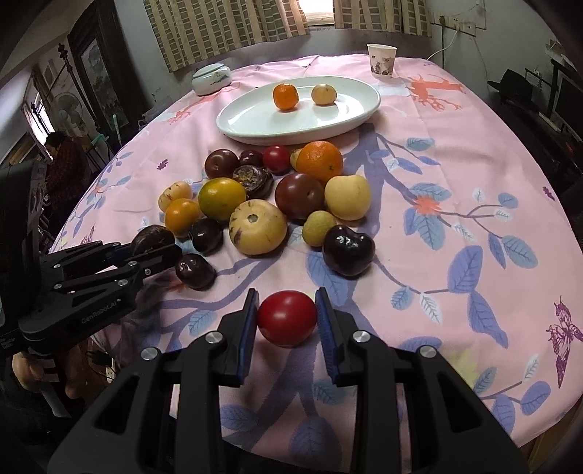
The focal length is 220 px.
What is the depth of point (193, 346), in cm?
6.8
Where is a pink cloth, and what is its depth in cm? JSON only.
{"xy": [476, 272], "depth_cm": 12.4}
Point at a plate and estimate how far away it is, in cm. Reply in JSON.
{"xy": [251, 119], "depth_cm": 33.6}
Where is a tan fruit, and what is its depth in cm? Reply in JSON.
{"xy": [258, 226], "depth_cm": 16.3}
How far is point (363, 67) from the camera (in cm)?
45.4
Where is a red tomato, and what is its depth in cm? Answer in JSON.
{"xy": [286, 316], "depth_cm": 10.1}
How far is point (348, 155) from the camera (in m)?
0.238
